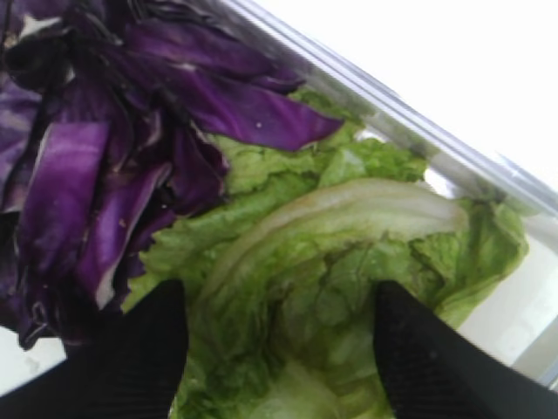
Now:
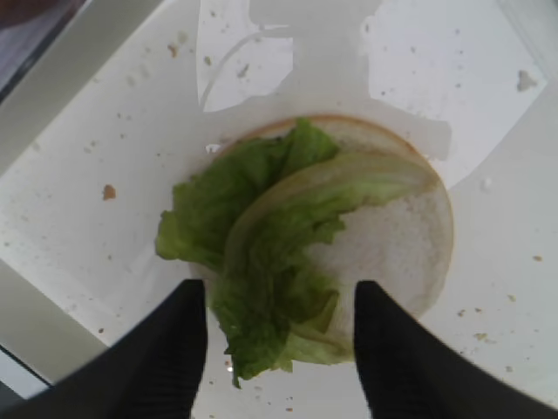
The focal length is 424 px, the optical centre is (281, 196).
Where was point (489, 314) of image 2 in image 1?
out of view
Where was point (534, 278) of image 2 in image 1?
out of view
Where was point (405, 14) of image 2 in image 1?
out of view
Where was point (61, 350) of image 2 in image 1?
out of view
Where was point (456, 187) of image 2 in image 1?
out of view
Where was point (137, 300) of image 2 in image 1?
out of view
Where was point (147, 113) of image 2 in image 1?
out of view
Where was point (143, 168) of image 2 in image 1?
out of view
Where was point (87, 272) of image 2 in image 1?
out of view
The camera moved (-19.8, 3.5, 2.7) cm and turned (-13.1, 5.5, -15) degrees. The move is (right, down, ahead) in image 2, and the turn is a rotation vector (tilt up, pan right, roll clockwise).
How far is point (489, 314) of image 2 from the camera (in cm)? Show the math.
Match in image 1: out of view, so can't triangulate
Depth ≈ 17.3 cm
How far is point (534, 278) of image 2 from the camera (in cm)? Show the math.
Match in image 1: out of view, so can't triangulate
Depth ≈ 16.5 cm
